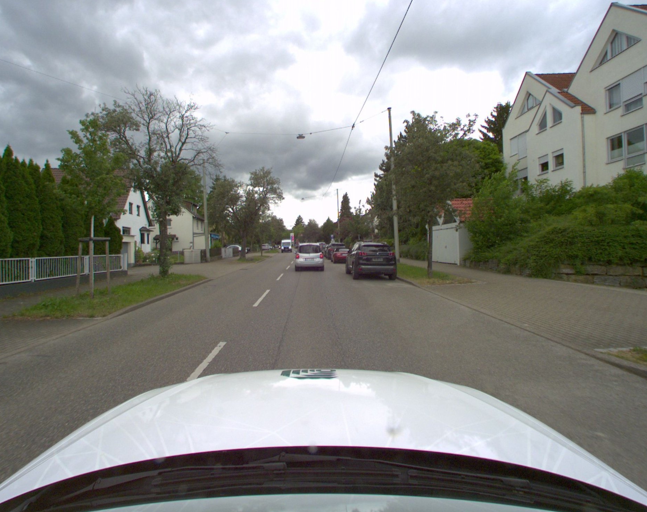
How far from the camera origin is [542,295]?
9409mm

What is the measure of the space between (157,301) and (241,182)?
2254 centimetres

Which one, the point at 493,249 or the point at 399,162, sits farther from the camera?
the point at 493,249

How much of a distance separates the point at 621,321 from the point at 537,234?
8.81m

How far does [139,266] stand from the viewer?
2804 cm

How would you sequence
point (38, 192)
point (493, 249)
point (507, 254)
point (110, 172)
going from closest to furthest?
point (110, 172) < point (38, 192) < point (507, 254) < point (493, 249)

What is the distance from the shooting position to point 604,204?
42.5ft

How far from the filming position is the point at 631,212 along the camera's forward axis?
47.4ft

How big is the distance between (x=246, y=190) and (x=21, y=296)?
20.9 m

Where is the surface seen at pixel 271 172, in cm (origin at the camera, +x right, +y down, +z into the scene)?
(-531, -819, 3300)

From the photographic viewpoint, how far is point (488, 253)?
16.3 meters

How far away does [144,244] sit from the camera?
36.3 meters

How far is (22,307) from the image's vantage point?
7.79 meters

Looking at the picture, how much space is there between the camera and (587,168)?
1951 centimetres

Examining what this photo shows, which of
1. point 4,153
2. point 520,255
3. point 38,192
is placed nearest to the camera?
point 4,153

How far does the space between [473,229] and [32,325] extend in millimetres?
19134

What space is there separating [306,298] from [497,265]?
10369 mm

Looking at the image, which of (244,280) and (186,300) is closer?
(186,300)

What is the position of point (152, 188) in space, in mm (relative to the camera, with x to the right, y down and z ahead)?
(-8569, -3351, 16179)

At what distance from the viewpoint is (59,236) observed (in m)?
11.6

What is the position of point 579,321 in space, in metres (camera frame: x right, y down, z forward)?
(4.75, 1.19, 6.64)

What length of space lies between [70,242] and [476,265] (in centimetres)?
1819

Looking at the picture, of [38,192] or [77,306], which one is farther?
[38,192]
